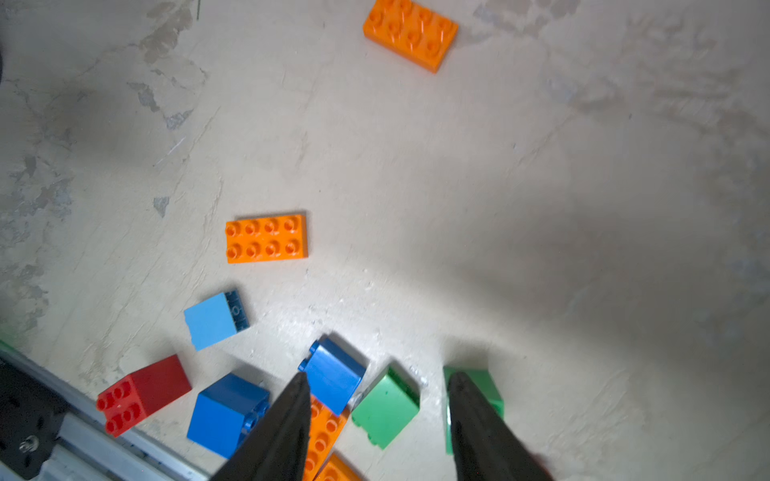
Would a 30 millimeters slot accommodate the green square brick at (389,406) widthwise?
Nope.

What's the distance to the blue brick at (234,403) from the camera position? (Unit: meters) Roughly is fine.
About 0.19 meters.

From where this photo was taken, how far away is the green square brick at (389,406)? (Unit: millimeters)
About 185 millimeters.

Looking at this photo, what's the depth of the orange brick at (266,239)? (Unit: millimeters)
Around 211 millimeters.

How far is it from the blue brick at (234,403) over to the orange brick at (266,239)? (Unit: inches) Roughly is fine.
About 4 inches apart.

